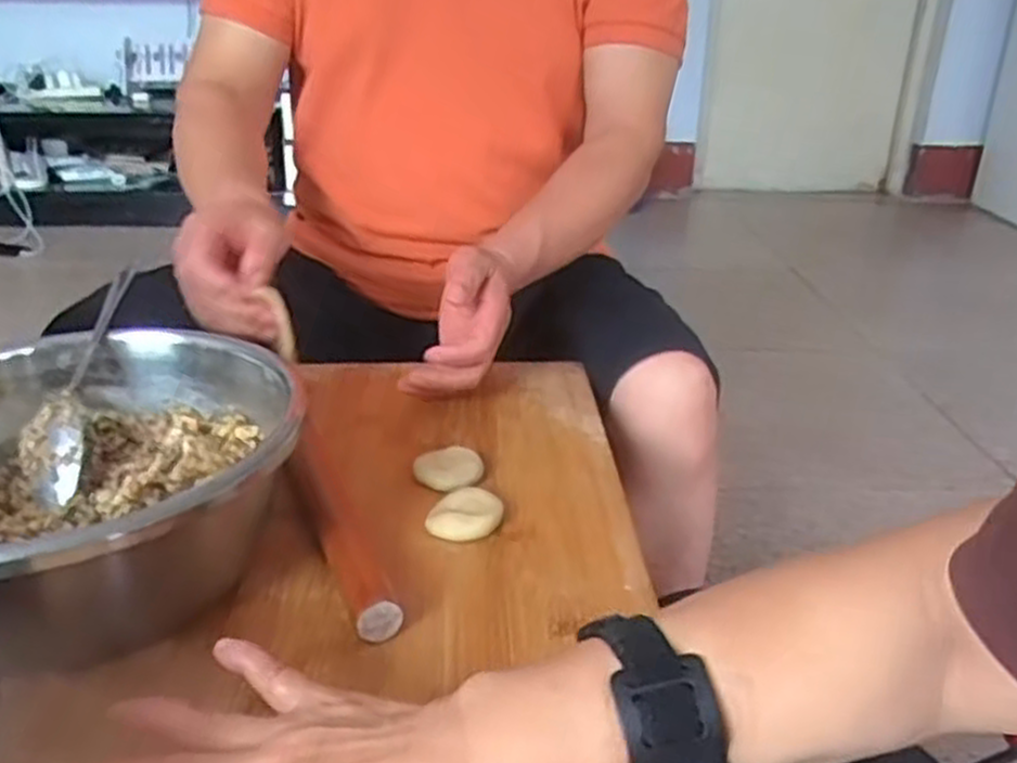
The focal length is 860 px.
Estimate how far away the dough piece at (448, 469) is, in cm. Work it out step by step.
Edge pixels: (414, 477), (483, 460)
Real size ≈ 4.9 cm
Size in the image = √((483 − 414)² + (477 − 460)²) = 71 px
Distance from the camera = focal length × real size / size in the image = 860 × 4.9 / 71 = 59.4 cm
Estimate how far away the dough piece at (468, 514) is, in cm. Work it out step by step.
Edge pixels: (427, 515), (503, 515)
Real size ≈ 4.9 cm
Size in the image = 503 − 427 = 76 px
Distance from the camera = focal length × real size / size in the image = 860 × 4.9 / 76 = 55.4 cm
